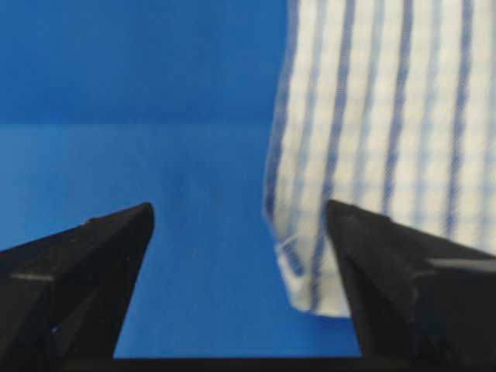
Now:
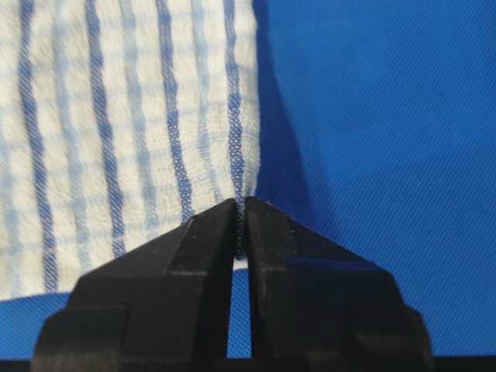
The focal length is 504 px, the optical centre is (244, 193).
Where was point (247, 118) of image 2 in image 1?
out of view
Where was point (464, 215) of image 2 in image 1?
out of view
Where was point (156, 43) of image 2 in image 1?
out of view
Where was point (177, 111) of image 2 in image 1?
out of view
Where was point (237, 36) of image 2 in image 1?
out of view
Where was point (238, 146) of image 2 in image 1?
out of view
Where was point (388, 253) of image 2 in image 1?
out of view
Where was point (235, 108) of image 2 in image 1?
out of view
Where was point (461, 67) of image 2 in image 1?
out of view
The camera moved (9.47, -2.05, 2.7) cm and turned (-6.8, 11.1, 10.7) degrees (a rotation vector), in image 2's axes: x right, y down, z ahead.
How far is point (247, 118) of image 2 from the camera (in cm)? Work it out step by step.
Same point in image 1: out of view, so can't triangulate
Estimated depth ≈ 17.7 cm
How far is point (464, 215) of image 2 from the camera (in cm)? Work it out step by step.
Same point in image 1: out of view, so can't triangulate
Estimated depth ≈ 19.4 cm
